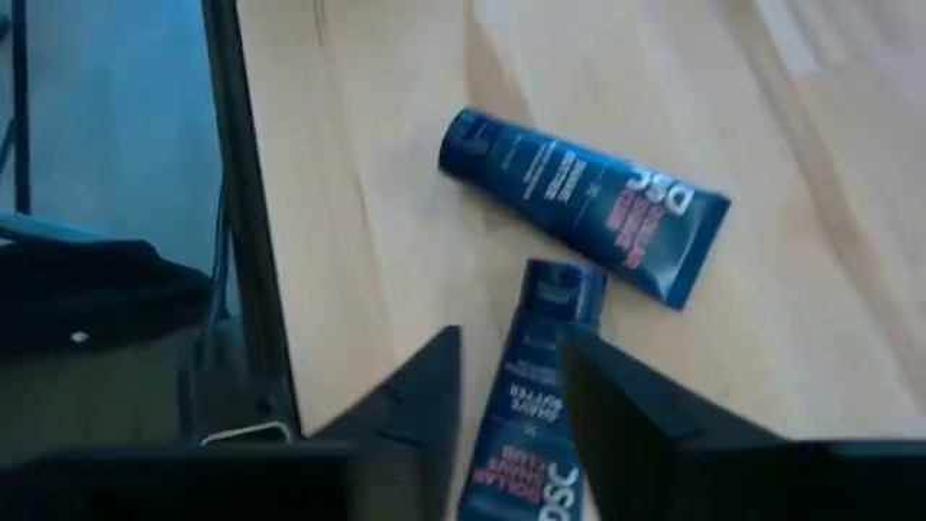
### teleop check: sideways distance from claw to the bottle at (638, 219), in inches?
right: 1.8 in

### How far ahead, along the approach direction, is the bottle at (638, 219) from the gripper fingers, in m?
about 0.061 m

